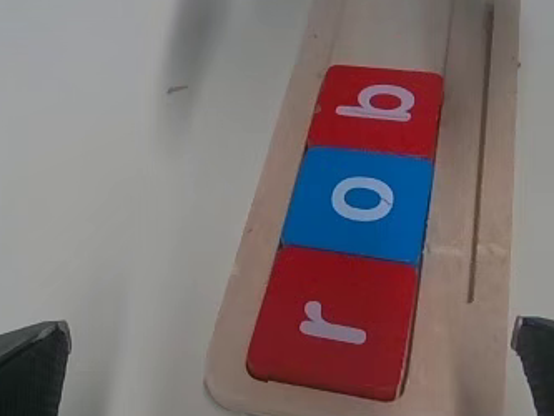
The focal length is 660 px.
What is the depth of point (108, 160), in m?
0.170
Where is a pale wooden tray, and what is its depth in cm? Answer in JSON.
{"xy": [398, 4], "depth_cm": 18.7}
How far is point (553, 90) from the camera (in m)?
0.165
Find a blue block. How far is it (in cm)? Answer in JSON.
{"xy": [361, 202], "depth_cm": 13.8}
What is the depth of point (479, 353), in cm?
12.2
